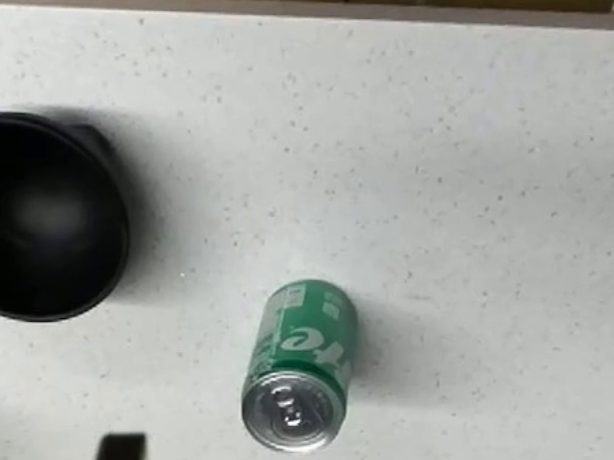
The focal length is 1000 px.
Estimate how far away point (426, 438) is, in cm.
64.8
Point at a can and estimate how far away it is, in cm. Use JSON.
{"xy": [309, 329], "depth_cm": 54.7}
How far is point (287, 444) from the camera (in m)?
0.539
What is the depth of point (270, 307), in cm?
58.9
